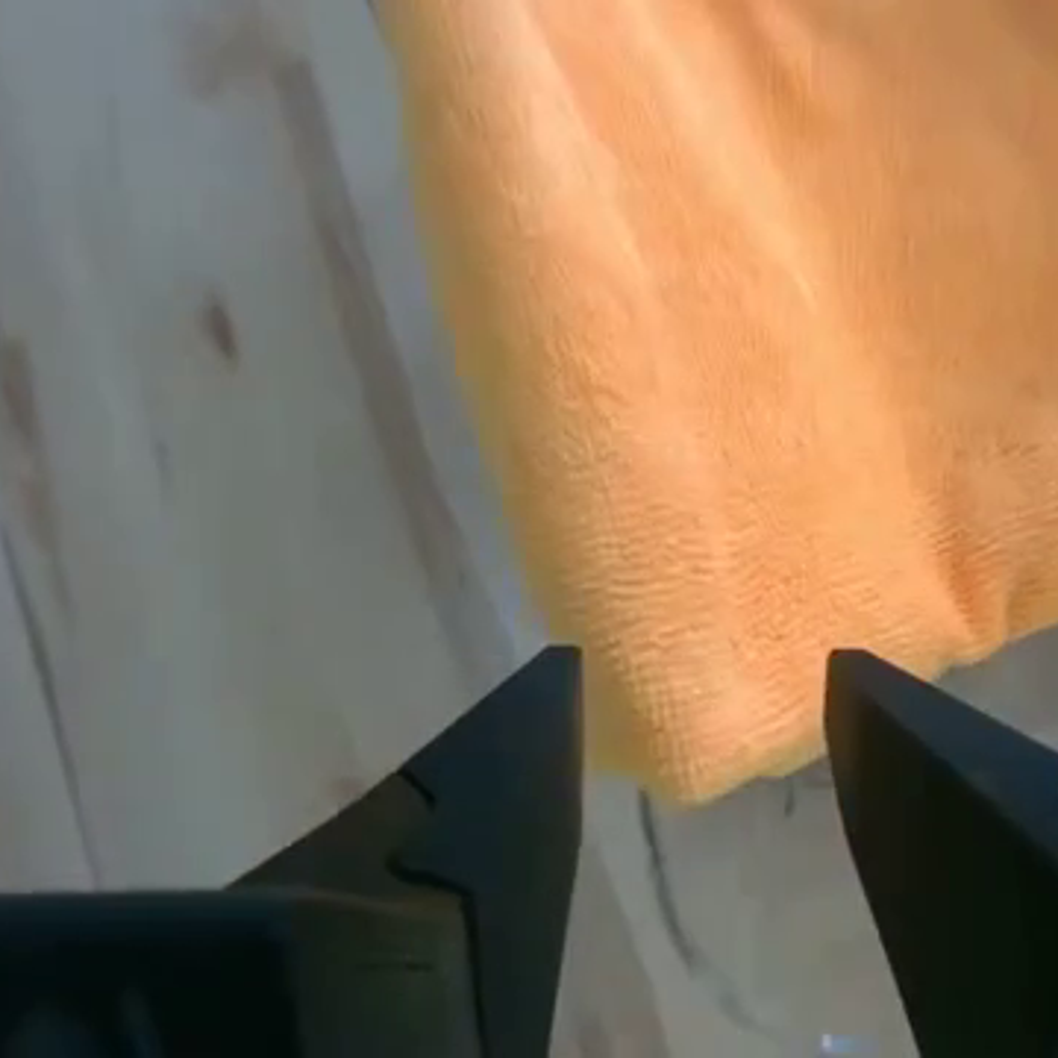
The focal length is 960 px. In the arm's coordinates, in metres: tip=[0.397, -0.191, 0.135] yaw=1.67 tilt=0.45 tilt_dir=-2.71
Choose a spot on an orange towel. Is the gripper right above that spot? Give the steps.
Orange towel: at (921, 368)
Spot straight below the gripper: (745, 661)
Gap right in the picture ≈ 0.035 m
Gap up in the picture ≈ 0.057 m
Picture right, in the arm's axes = (cos(yaw), sin(yaw)) = (cos(1.67), sin(1.67)) = (-0.099, 0.995)
Picture up, in the arm's axes = (-sin(yaw), cos(yaw)) = (-0.995, -0.099)
Move = gap right · picture right + gap up · picture up = 0.035 · (-0.099, 0.995) + 0.057 · (-0.995, -0.099) = (-0.060, 0.029) m
New position = tip + move = (0.397, -0.191) + (-0.060, 0.029) = (0.337, -0.162) m
Distance to move = √((-0.060)² + 0.029²) = 0.067 m
Lined up (within 0.02 m)? 0.067 ≥ 0.02, so no
